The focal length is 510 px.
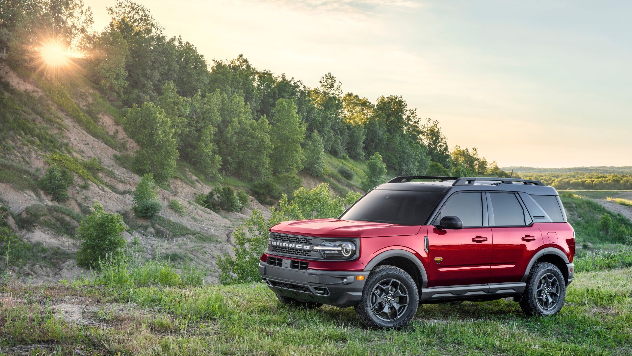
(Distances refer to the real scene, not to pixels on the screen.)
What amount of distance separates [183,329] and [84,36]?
265ft

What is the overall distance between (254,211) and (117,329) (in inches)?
1170

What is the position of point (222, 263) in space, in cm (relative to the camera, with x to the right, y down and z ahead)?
(-634, 578, 3491)

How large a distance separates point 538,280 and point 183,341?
561cm

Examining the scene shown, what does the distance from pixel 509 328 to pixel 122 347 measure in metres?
4.94

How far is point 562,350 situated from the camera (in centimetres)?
607

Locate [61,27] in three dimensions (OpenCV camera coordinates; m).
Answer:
(-36.08, -21.31, 72.69)

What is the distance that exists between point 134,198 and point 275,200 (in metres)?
25.3

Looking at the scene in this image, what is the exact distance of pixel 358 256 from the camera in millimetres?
6562

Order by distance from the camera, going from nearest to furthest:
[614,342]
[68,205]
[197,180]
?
[614,342]
[68,205]
[197,180]

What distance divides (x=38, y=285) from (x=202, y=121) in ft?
223

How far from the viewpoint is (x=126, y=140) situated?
61.8 metres

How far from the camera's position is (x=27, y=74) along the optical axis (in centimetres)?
5941

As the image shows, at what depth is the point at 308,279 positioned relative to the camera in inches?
260

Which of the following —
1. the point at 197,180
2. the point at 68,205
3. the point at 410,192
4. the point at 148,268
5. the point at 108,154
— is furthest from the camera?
the point at 197,180

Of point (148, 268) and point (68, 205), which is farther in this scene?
point (68, 205)

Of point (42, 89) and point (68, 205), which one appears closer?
point (68, 205)

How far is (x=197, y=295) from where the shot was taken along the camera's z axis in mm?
8023

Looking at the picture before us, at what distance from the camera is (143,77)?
76062mm

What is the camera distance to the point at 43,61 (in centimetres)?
6197

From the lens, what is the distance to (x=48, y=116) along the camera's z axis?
54.2m

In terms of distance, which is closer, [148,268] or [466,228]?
[466,228]

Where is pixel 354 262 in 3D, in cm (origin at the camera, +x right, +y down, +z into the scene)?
(49, 107, 655)
